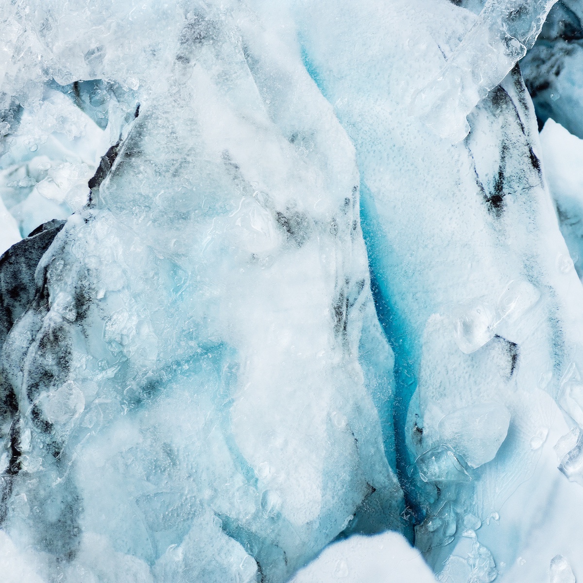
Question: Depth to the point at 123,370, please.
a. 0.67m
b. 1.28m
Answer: b.

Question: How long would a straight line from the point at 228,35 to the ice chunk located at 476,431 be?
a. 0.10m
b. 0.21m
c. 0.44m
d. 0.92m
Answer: d.

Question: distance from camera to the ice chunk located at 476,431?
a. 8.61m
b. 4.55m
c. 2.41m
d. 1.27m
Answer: d.

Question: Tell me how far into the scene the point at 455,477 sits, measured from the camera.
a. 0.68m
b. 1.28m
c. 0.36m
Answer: b.

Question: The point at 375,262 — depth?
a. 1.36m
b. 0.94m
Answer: a.

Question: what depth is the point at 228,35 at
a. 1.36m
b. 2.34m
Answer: a.

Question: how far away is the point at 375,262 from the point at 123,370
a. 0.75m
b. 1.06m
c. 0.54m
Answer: c.

